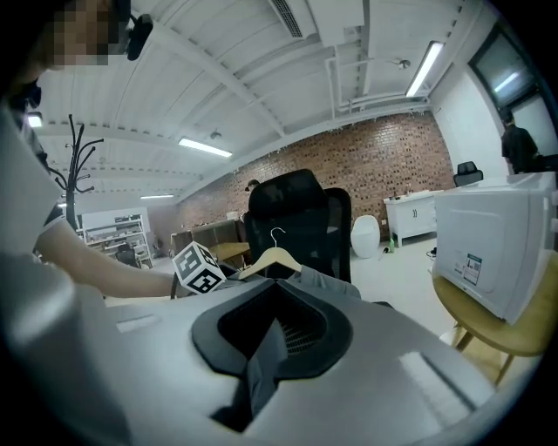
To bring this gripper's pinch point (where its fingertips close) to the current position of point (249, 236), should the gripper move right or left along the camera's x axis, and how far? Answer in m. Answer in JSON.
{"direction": "left", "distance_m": 0.134}

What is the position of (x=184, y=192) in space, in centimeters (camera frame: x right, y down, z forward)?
(-372.5, -107.1, 454.1)

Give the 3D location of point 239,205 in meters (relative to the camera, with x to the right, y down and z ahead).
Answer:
(-1.042, -0.373, 3.447)

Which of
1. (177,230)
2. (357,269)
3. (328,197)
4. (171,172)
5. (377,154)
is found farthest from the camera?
(177,230)

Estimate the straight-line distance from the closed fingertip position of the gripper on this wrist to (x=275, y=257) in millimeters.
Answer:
282

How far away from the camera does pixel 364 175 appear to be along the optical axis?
2.17 metres

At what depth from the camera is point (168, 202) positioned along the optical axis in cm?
514.9

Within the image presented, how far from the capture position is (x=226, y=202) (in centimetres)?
363.5

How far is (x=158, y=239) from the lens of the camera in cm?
608.1

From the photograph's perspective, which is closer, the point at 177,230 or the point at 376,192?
the point at 376,192

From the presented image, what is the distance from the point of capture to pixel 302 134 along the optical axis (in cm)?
250.6

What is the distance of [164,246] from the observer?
6.17 m

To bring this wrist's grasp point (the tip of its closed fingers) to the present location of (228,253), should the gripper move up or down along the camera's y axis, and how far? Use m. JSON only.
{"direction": "down", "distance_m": 0.282}

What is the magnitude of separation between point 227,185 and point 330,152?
277.7cm

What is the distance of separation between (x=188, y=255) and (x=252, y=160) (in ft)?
10.71

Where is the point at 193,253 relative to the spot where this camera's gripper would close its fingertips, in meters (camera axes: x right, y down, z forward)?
(-0.164, 0.016, 0.130)

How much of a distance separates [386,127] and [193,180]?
540.8 centimetres

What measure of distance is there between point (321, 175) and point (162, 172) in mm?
4173

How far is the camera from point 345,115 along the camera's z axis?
203.7 centimetres

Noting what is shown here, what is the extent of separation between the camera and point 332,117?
1985 mm

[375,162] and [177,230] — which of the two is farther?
[177,230]

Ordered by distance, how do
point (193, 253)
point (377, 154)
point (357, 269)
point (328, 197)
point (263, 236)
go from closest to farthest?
point (193, 253)
point (328, 197)
point (263, 236)
point (357, 269)
point (377, 154)

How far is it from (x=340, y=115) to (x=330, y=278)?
10.004 ft

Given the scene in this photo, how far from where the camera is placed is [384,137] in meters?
1.88

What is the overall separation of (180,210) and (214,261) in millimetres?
6159

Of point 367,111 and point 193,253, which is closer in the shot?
point 193,253

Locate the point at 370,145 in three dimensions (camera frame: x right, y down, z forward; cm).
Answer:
(176.5, -142.0, 202.3)
